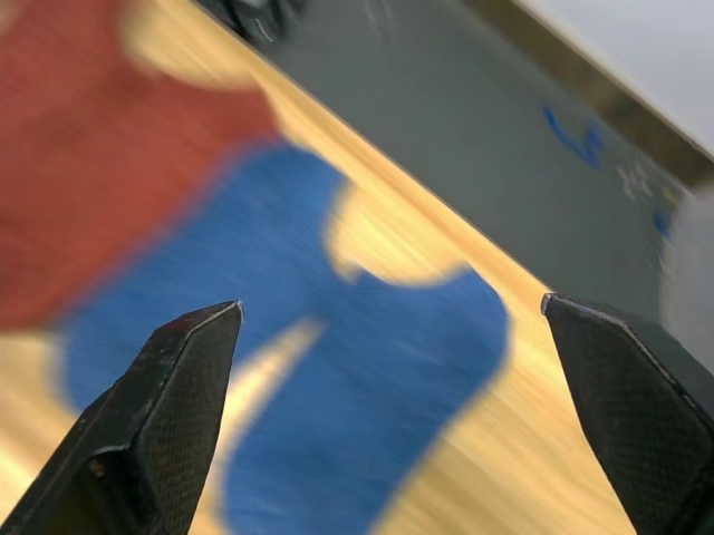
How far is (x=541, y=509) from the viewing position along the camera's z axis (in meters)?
0.229

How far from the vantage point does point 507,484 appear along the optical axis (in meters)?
0.229

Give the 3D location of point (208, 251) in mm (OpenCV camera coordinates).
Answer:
(-81, -7, 237)

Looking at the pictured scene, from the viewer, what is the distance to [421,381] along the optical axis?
0.231 m

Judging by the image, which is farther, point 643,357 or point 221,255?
point 221,255

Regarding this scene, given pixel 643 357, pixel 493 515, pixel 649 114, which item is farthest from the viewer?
pixel 649 114

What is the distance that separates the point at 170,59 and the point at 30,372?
0.192 m

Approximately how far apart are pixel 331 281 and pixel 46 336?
14.8 cm

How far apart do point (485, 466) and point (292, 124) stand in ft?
0.729

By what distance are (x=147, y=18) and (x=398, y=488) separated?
31.1 cm

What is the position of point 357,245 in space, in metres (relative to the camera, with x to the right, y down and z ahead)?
(0.000, -0.010, 0.248)

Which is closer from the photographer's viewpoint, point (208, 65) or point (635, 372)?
point (635, 372)

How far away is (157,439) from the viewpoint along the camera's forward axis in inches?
2.45

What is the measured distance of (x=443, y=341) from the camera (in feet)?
0.774

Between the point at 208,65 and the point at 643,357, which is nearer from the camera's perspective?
the point at 643,357

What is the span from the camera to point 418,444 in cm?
22.7

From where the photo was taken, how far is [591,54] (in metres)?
0.940

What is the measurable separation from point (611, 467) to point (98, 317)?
0.757 feet

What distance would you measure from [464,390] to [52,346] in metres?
0.214

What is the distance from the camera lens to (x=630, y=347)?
2.85 inches

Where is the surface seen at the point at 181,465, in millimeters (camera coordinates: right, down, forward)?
(-28, 32, 68)

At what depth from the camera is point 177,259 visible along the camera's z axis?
23.4 centimetres

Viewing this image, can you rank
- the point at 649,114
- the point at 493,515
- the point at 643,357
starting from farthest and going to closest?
the point at 649,114 > the point at 493,515 > the point at 643,357
